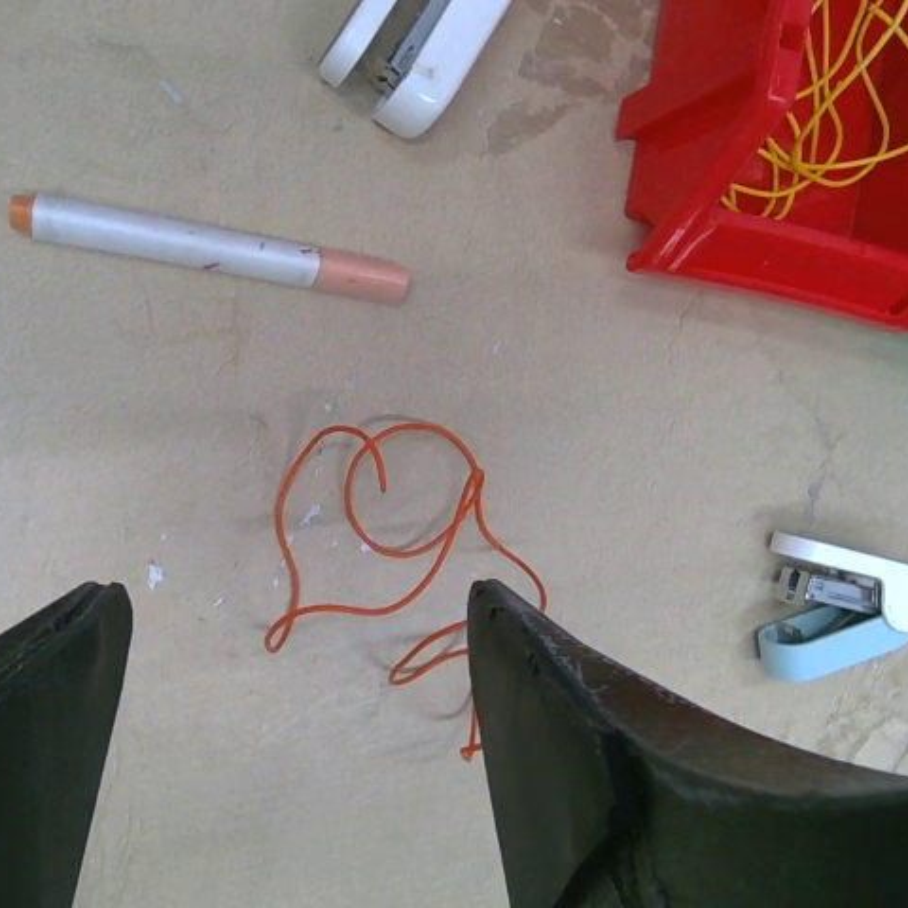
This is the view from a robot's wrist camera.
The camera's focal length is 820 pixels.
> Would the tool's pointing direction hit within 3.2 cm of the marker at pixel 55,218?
no
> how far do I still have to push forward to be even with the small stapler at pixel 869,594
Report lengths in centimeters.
9.0 cm
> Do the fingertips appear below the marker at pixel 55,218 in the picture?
yes
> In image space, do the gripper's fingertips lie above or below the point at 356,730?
above
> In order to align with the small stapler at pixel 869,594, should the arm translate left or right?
right
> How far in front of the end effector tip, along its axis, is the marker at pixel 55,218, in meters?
0.129 m
